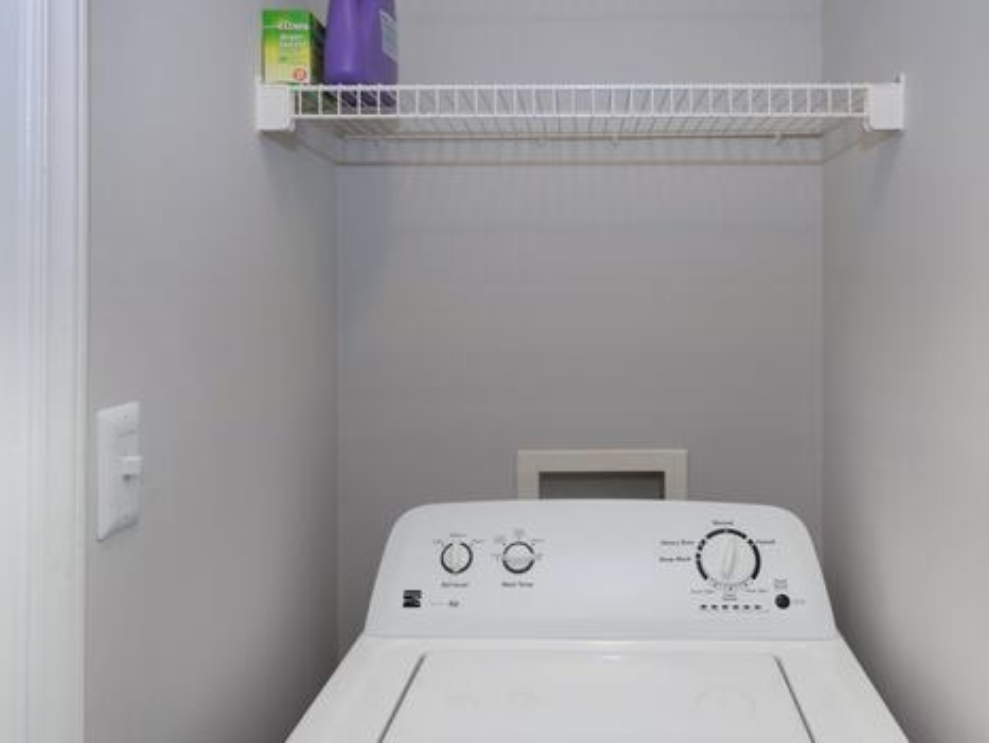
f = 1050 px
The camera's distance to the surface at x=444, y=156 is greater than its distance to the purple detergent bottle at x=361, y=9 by 0.29 m.
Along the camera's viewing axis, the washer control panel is 1.34 m out.
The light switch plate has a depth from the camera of 0.97 m.
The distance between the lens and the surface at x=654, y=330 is 1.68 m.
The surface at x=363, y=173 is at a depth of 1.68 m.
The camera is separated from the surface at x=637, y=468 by 1.67 m.
